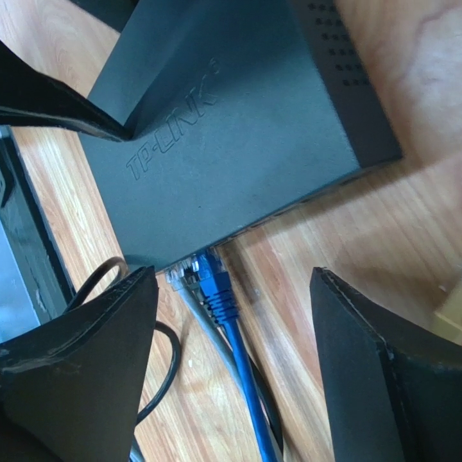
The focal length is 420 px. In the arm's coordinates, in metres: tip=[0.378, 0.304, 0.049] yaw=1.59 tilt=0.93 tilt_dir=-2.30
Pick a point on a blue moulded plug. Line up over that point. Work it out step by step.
Blue moulded plug: pixel (212, 278)
Spot straight below the gripper: (288, 253)
Error right in the picture ≈ -0.030 m
Error up in the picture ≈ -0.015 m
Picture right, in the arm's axes = (cos(yaw), sin(yaw)) = (cos(1.59), sin(1.59)) = (-0.019, 1.000)
Picture up, in the arm's axes = (-sin(yaw), cos(yaw)) = (-1.000, -0.019)
Move = error right · picture right + error up · picture up = -0.030 · (-0.019, 1.000) + (-0.015) · (-1.000, -0.019) = (0.016, -0.030) m
Target = tip + move = (0.378, 0.304) + (0.016, -0.030) = (0.394, 0.274) m
Distance to move = √(0.016² + (-0.030)²) = 0.034 m
Lined up already (within 0.02 m)? 0.034 ≥ 0.02, so no
